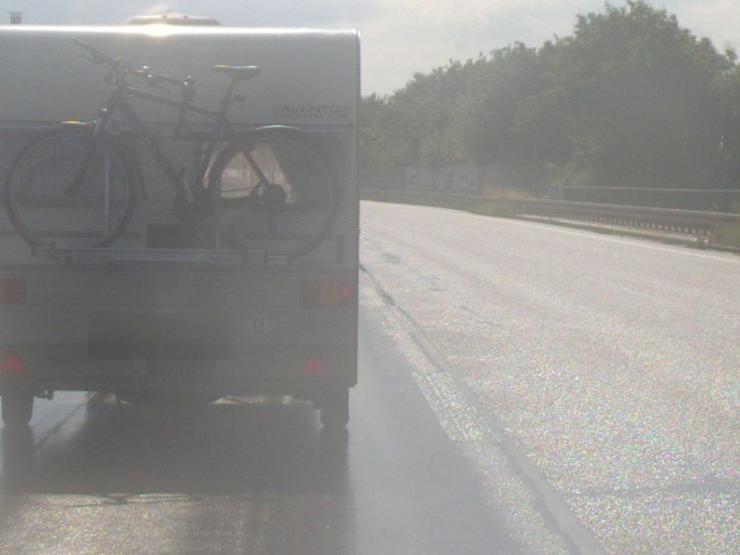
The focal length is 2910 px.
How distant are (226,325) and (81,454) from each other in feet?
3.58

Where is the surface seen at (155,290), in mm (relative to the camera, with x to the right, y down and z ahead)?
(-1152, 70, 15633)

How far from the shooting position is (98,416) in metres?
15.7

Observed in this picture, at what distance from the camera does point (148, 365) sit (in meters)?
15.8

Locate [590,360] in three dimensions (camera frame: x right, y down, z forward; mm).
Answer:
(1818, 683, 24121)

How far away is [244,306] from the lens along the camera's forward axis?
617 inches

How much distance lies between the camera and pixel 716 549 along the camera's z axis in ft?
40.1

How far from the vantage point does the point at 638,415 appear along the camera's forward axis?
18807mm

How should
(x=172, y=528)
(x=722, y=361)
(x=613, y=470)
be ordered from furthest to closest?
1. (x=722, y=361)
2. (x=613, y=470)
3. (x=172, y=528)

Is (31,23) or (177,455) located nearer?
(177,455)

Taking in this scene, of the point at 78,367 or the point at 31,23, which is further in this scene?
the point at 31,23

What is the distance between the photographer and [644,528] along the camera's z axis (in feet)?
41.8

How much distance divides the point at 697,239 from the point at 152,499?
199 ft

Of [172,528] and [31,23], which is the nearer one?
[172,528]

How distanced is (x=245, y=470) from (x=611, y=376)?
6780 millimetres

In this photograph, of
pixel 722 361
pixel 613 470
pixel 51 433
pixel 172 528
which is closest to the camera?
pixel 172 528

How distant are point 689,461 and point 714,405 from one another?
3.73 metres

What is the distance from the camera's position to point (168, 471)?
15433 millimetres

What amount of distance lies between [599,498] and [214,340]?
2744mm

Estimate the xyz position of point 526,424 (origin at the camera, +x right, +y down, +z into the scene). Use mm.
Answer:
(968, 901, 18044)

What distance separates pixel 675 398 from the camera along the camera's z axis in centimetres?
2021

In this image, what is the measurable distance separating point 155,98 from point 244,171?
0.61 metres

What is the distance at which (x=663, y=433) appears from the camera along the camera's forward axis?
17.4 m
